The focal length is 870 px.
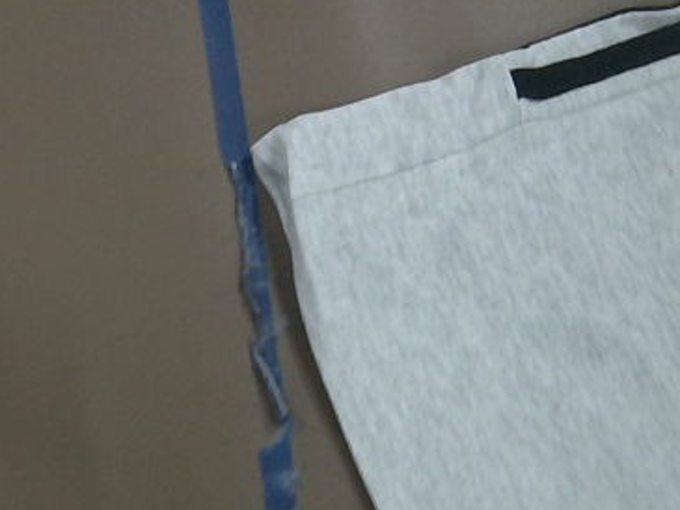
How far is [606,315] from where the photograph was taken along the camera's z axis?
0.302 metres

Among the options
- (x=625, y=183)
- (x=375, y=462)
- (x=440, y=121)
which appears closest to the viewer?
(x=375, y=462)

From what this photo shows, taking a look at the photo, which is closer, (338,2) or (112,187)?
(112,187)

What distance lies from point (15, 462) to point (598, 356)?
18.9 centimetres

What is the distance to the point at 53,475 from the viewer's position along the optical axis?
0.794 ft

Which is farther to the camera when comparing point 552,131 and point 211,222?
point 552,131

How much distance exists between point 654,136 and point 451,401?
129mm

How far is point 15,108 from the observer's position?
0.265 metres

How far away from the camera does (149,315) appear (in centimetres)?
26.1

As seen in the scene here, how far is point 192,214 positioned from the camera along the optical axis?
0.273 meters

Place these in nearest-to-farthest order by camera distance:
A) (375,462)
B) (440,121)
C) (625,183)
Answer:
(375,462) < (440,121) < (625,183)

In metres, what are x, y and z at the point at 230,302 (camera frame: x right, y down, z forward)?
(-0.034, 0.015, 0.270)

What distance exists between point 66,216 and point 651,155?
0.209 meters

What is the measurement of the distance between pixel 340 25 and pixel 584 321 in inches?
5.17

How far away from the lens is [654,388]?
0.299 metres

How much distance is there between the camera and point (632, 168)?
1.057 feet

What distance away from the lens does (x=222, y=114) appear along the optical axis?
28.4 centimetres

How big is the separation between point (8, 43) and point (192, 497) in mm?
154

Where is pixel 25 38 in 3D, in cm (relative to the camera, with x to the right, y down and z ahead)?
(-10.1, -7.0, 27.2)

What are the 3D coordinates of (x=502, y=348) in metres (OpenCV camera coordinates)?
(0.053, 0.031, 0.290)

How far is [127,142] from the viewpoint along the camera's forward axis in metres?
0.273

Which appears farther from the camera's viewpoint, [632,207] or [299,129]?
[632,207]
